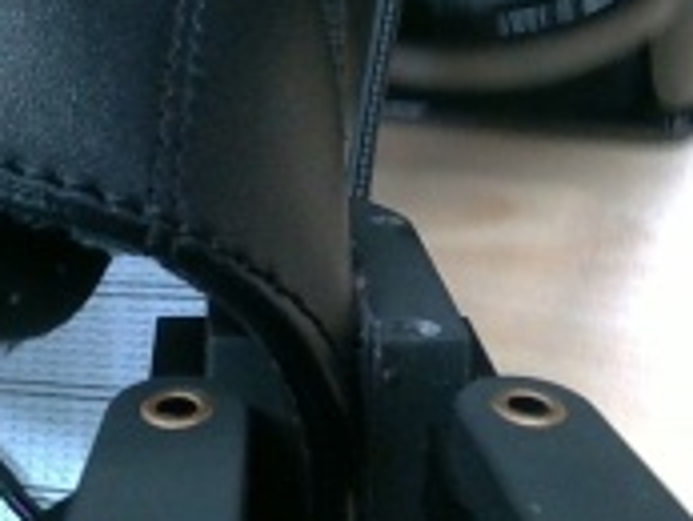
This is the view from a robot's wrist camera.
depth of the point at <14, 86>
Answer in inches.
It's 3 inches away.
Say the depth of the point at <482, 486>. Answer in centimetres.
It's 7 centimetres away.
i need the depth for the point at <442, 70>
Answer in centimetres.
Estimated at 19 centimetres.
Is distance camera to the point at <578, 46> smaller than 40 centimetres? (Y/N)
Y.
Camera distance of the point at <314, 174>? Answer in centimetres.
9 centimetres from the camera.
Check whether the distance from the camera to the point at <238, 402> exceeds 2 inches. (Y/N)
Y.
